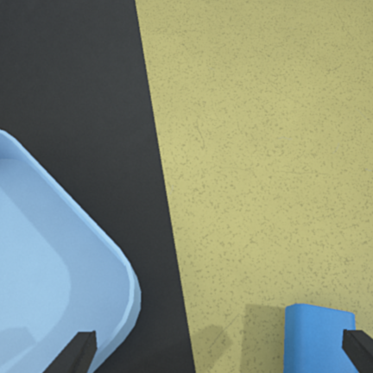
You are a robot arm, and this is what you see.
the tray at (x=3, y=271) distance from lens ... 17.7 cm
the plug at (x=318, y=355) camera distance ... 14.6 cm
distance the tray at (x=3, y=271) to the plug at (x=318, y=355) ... 17.4 cm
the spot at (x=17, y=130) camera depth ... 22.6 cm
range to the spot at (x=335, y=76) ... 26.6 cm
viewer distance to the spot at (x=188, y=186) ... 21.2 cm
